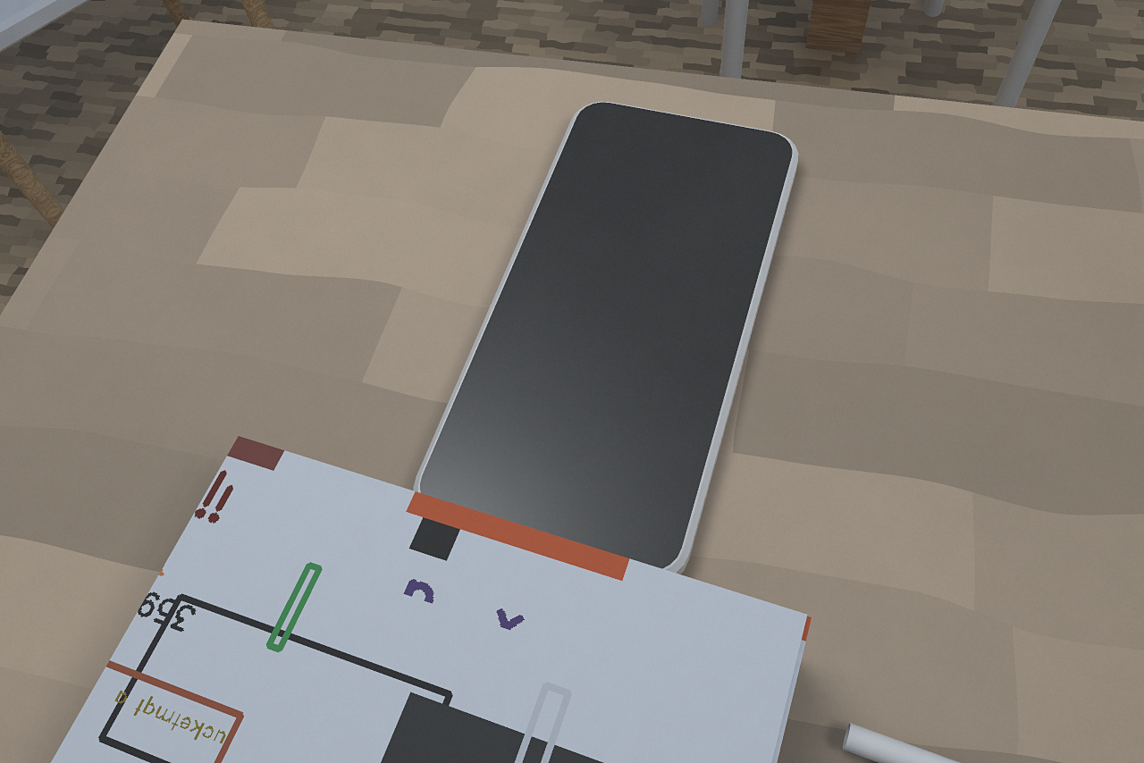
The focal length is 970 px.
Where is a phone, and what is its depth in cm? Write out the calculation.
Location: (618, 334)
Edges: (500, 282), (743, 358)
Apparent size = sqrt((743 - 500)^2 + (358 - 282)^2) = 255 px
Real size ≈ 7.1 cm
Depth = focal length * real size / apparent size = 970 * 7.1 / 255 = 27.0 cm
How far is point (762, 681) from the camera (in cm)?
19.1
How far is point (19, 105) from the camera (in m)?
1.706
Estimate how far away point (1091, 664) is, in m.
0.218
